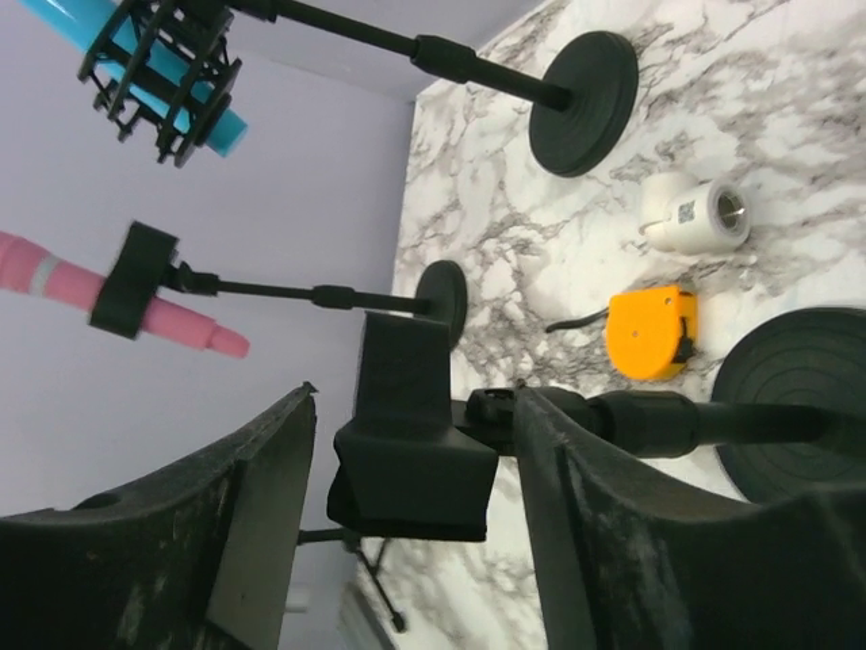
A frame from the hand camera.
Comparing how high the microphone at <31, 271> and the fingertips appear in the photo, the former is higher.
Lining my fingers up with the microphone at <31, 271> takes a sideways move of 317 millimeters to the left.
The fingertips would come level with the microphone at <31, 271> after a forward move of 228 millimeters.
